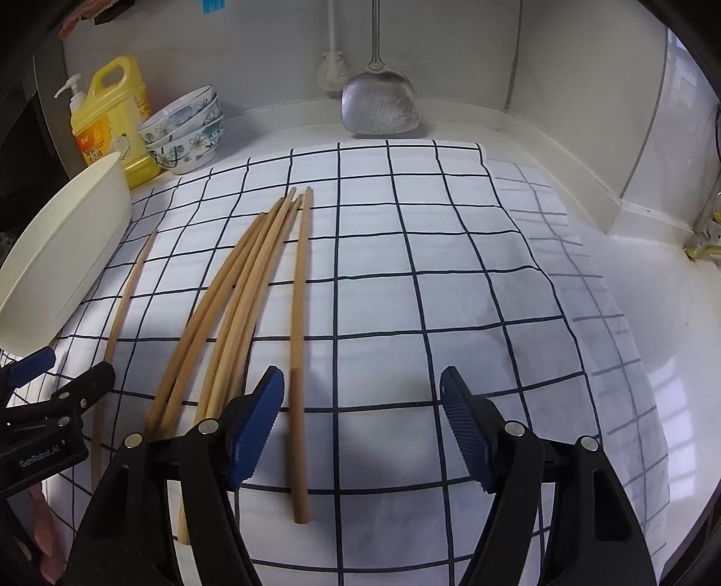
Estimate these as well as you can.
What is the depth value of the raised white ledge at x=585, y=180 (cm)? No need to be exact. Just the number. 22
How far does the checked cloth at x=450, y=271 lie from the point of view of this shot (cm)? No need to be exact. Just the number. 17
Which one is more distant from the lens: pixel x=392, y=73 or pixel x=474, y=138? pixel x=474, y=138
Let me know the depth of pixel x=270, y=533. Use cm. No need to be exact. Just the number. 9
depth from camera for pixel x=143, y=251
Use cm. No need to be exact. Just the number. 19
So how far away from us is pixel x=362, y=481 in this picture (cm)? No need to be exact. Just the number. 10
